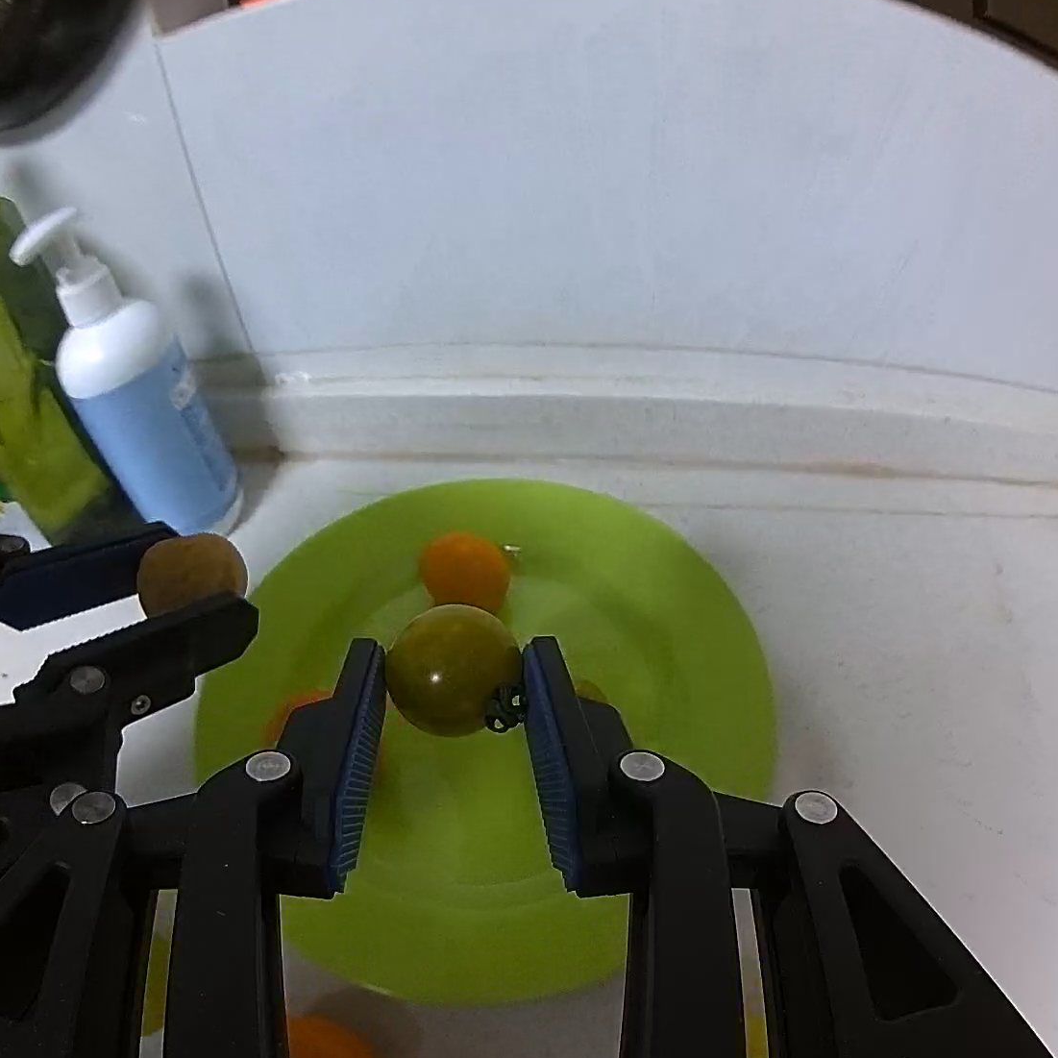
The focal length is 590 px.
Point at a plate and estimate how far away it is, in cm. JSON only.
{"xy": [456, 911], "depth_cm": 15.8}
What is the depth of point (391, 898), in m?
0.163
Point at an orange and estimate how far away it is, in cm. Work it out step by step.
Position in the image: (462, 569)
Edge pixels: (418, 562), (510, 577)
Span in the image = √((510 − 418)² + (577 − 562)²) = 93 px
True span ≈ 3.8 cm
Distance from the camera = focal length × true span ÷ span in the image = 590 × 3.8 ÷ 93 = 24.1 cm
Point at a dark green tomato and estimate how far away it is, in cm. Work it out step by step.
Position in the image: (446, 664)
Edge pixels: (410, 721), (490, 614)
Span in the image = √((490 − 410)² + (721 − 614)²) = 134 px
True span ≈ 2.7 cm
Distance from the camera = focal length × true span ÷ span in the image = 590 × 2.7 ÷ 134 = 11.9 cm
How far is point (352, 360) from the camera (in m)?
0.309
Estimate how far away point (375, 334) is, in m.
0.294
